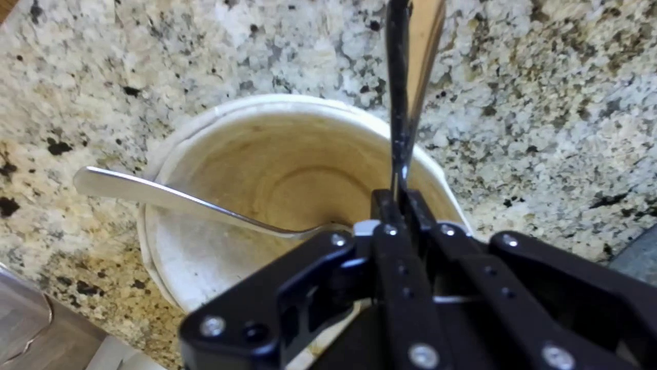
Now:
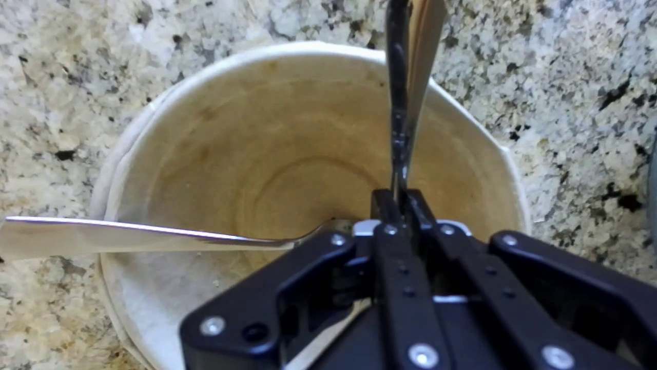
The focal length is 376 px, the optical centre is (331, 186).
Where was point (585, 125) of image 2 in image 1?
[571, 215]
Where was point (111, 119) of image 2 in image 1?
[177, 75]
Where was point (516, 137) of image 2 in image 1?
[509, 205]
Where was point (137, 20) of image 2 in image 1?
[225, 1]
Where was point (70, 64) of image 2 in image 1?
[155, 18]
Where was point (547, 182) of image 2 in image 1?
hidden
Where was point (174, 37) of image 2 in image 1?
[252, 26]
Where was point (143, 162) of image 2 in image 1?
[197, 148]
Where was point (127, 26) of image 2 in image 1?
[214, 2]
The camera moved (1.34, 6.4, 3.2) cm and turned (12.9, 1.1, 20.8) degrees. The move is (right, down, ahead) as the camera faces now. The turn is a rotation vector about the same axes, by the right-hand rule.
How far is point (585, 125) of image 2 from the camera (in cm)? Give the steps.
In image 1: (571, 215)
Lens distortion: small
Without the rotation = (571, 215) rotated by (-12.9, -1.1, -20.8) degrees = (575, 212)
Shift in y = 212 - 125 = 87 px
Pixels from centre = 212 - 186 = 26 px
Depth = (focal length · move down - pixels from centre · move ahead) / shift = (376 · 6.4 - 26 · 3.2) / 87 = (2406.4 - 83.2) / 87 = 2323.2 / 87 = 26.7 cm
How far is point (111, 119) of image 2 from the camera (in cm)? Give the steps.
In image 1: (177, 75)
Lens distortion: small
Without the rotation = (177, 75) rotated by (-12.9, -1.1, -20.8) degrees = (158, 222)
Shift in y = 222 - 119 = 103 px
Pixels from centre = 222 - 186 = 36 px
Depth = (focal length · move down - pixels from centre · move ahead) / shift = (376 · 6.4 - 36 · 3.2) / 103 = (2406.4 - 115.2) / 103 = 2291.2 / 103 = 22.2 cm
